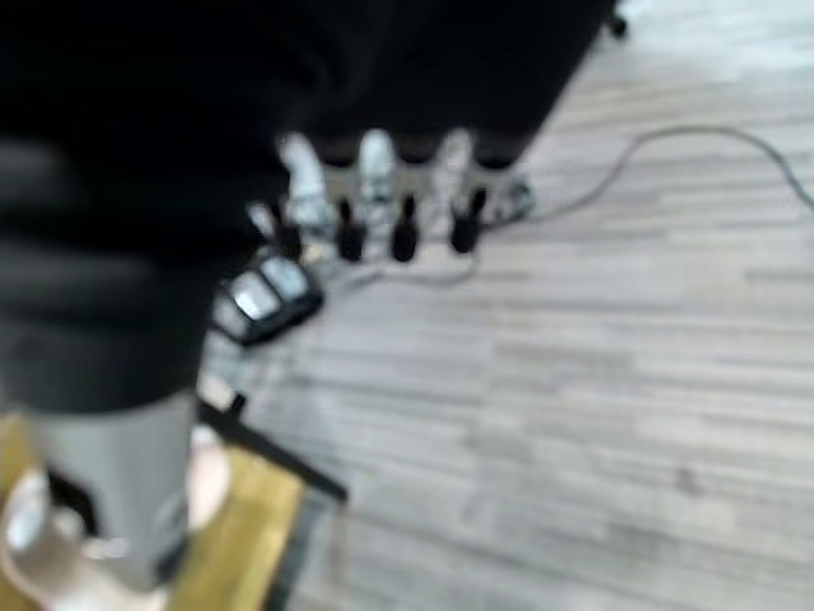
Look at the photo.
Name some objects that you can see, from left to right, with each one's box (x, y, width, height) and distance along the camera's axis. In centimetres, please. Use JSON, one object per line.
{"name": "wooden table", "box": [0, 416, 304, 195], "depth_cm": 54.5}
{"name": "black electronic device", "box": [212, 248, 112, 98], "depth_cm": 79.9}

